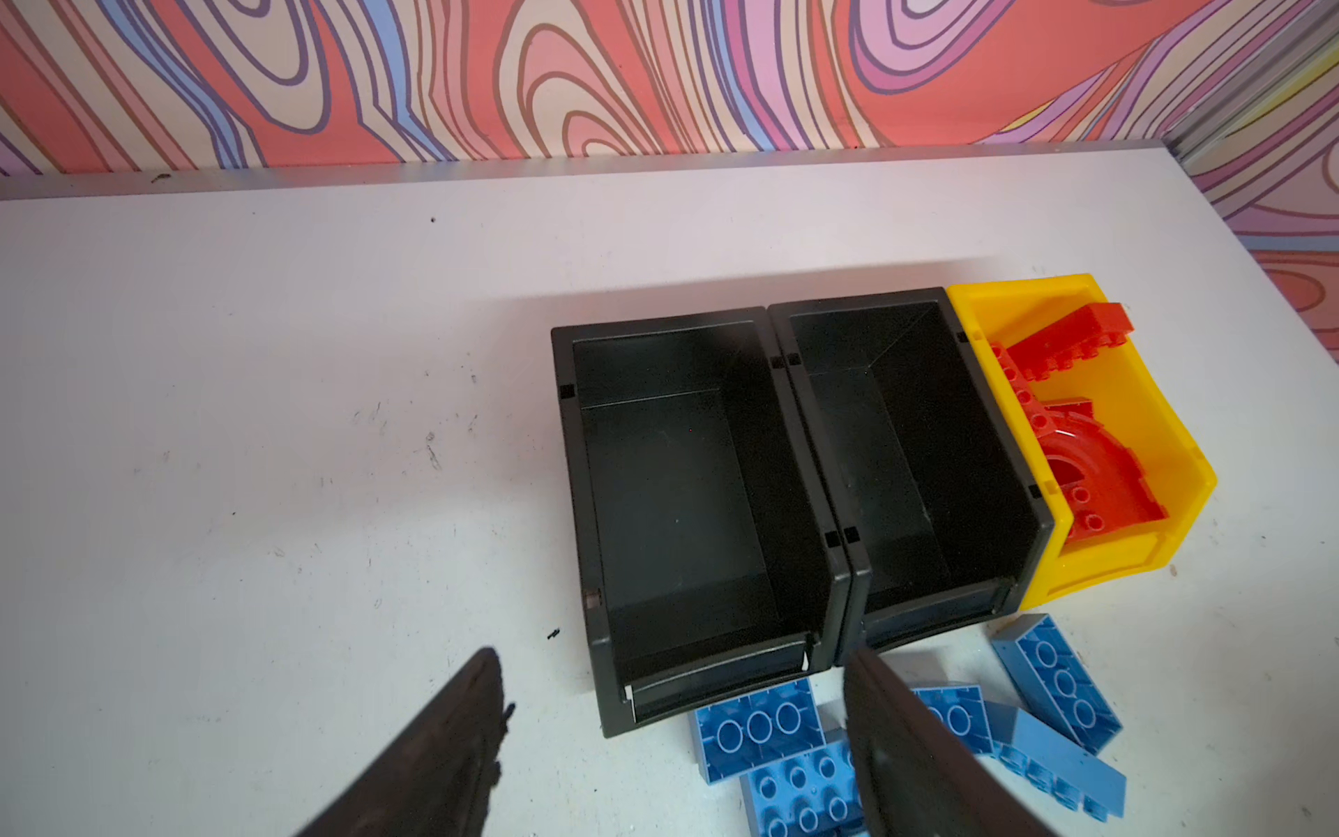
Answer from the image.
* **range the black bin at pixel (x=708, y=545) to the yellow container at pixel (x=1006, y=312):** 252 mm
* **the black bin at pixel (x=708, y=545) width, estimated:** 119 mm
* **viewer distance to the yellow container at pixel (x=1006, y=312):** 321 mm
